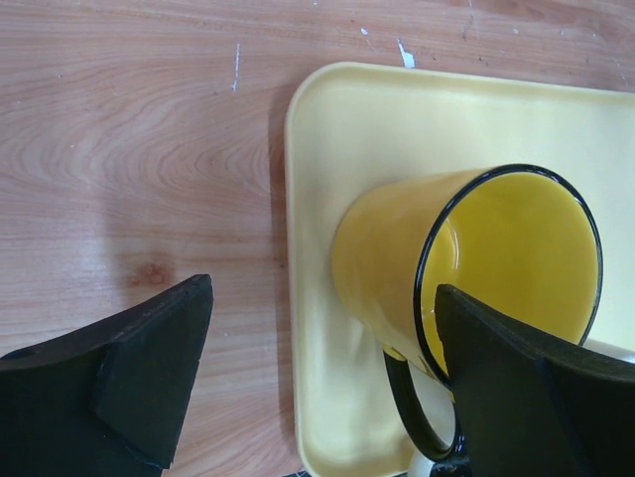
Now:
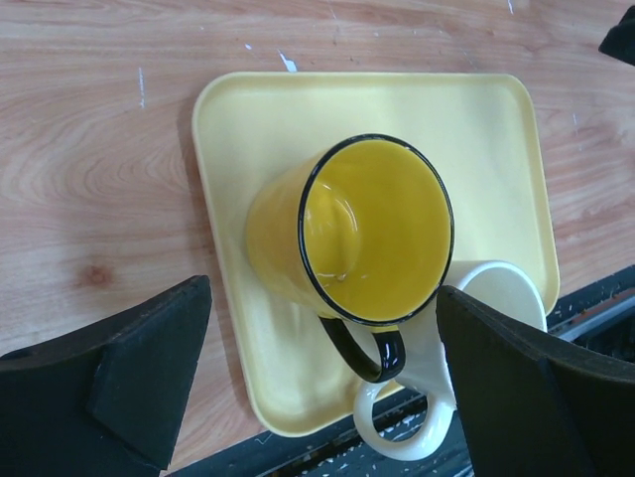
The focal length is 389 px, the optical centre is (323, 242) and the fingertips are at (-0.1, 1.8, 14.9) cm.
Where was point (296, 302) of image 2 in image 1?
[365, 326]
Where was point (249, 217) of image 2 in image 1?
[337, 233]
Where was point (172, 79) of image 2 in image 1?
[271, 61]
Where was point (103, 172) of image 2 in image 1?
[180, 160]
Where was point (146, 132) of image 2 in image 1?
[233, 120]
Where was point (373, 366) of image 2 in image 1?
[435, 440]
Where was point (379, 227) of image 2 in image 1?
[488, 266]
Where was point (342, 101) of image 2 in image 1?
[463, 110]
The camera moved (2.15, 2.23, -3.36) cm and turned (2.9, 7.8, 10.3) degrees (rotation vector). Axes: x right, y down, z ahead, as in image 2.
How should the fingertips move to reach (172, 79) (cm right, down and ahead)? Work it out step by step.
Match in image 1: (271, 61)
Lens distortion: small
Corrected for the turn = (271, 61) rotated by (-2.9, -7.8, -10.3) degrees = (187, 96)
Parallax in y = 96 - 79 = 17 px
Pixels from centre = 96 - 242 = -146 px
Depth = (focal length × move down - pixels from centre × move ahead) / parallax = (389 × 2.23 - (-146) × (-3.36)) / 17 = (867.47 - 490.56) / 17 = 376.91 / 17 = 22.2 cm
Right of the camera = (x - centre x) × depth / focal length = (172 - 323) × 22.2 / 389 = -8.6 cm
Down from the camera = (y - centre y) × depth / focal length = (79 - 242) × 22.2 / 389 = -9.3 cm
Offset = (right, down, depth) - fingertips = (-8.6, -9.3, 22.2) - (-0.1, 1.8, 14.9) = (-8.5, -11.1, 7.3) cm
Is that point where the fingertips would close? no
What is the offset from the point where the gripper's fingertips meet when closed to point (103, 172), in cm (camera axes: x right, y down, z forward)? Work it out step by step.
Match in image 1: (180, 160)
Lens distortion: small
Corrected for the turn = (180, 160) rotated by (-2.9, -7.8, -10.3) degrees = (106, 209)
Parallax in y = 209 - 172 = 37 px
Pixels from centre = 209 - 242 = -33 px
Depth = (focal length × move down - pixels from centre × move ahead) / parallax = (389 × 2.23 - (-33) × (-3.36)) / 37 = (867.47 - 110.88) / 37 = 756.59 / 37 = 20.4 cm
Right of the camera ≈ -11.7 cm
Down from the camera ≈ -3.7 cm
Offset = (right, down, depth) - fingertips = (-11.7, -3.7, 20.4) - (-0.1, 1.8, 14.9) = (-11.6, -5.5, 5.5) cm
Is that point where the fingertips would close? no
